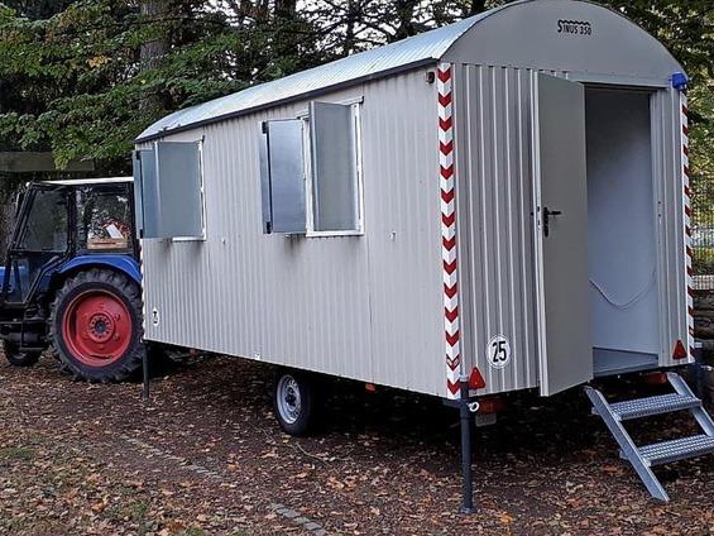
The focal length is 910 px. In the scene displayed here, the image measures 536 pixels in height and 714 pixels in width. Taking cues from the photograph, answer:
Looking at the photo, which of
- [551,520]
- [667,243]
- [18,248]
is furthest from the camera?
[18,248]

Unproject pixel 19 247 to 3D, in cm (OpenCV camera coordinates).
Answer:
(-417, -26, 1130)

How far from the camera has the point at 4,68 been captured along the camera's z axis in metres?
12.9

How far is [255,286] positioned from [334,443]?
4.99 feet

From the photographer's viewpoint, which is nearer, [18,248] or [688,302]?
[688,302]

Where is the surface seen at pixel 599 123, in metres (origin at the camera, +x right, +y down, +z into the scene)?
(2.00, -1.19, 7.49)

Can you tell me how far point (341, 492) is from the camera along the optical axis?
639cm

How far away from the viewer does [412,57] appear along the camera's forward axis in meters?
5.91

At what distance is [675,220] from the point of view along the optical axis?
6.87 metres

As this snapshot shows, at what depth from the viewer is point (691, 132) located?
1369 cm

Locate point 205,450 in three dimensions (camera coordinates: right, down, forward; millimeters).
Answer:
(-1293, 1557, 7788)

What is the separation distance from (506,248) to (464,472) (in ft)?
4.78

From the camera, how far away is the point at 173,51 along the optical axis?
42.4 feet

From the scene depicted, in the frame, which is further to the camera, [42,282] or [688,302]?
[42,282]

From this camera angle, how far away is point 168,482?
6.73 meters

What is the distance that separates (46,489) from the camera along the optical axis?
6531 millimetres

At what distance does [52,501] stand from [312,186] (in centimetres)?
288

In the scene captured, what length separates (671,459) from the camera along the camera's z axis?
237 inches

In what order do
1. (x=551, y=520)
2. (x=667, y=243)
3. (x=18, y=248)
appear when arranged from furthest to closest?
(x=18, y=248) > (x=667, y=243) > (x=551, y=520)

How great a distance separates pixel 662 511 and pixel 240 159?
4.56m

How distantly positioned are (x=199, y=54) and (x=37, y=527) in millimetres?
7779

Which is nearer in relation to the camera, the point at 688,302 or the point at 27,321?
the point at 688,302

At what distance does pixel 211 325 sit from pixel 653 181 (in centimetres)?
430
